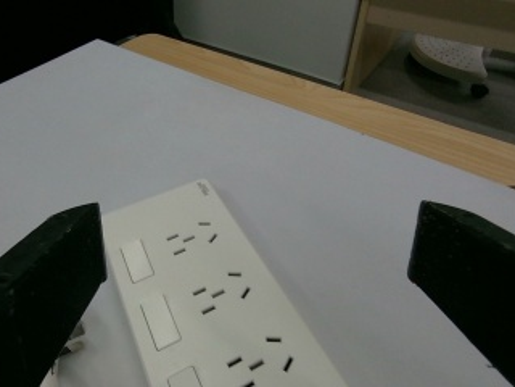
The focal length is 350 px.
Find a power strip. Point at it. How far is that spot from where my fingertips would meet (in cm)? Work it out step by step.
Where the fingertips would meet: at (254, 213), depth ≈ 11.2 cm
Power strip: at (208, 299), depth ≈ 19.9 cm
Forward = object depth - fingertip depth = 19.9 - 11.2 = 8.7 cm
Right of the fingertips ≈ -1.9 cm
Down from the fingertips ≈ 5.4 cm
Straight-line distance = sqrt(forward^2 + right^2 + down^2) = sqrt(8.7^2 + (-1.9)^2 + 5.4^2) = 10.4 cm
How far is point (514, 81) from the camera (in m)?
1.525
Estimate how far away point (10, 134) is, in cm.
35.9
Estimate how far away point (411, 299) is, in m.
0.221
